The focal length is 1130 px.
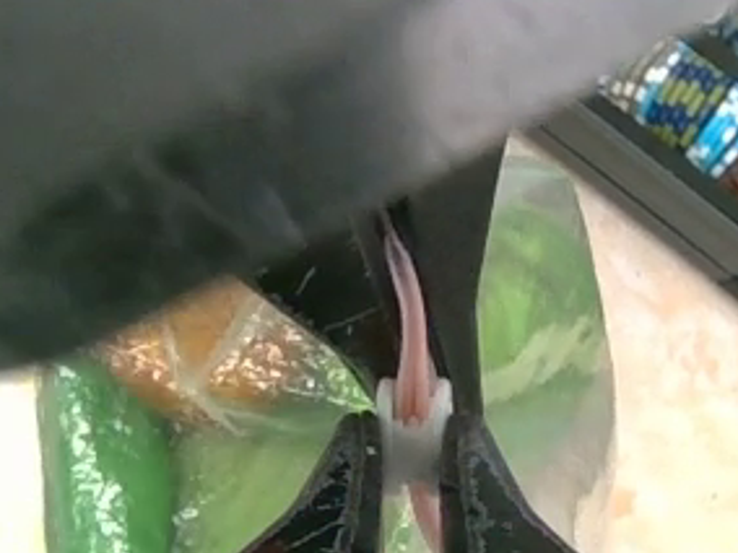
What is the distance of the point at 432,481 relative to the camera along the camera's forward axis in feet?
0.42

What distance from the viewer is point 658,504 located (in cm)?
47.0

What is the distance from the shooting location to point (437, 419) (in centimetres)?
14.5

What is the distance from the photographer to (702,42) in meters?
0.45

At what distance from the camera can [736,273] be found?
0.47 m

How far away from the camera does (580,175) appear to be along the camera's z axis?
0.48 m

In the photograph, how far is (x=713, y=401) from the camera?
0.48m

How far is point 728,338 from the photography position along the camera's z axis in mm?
491
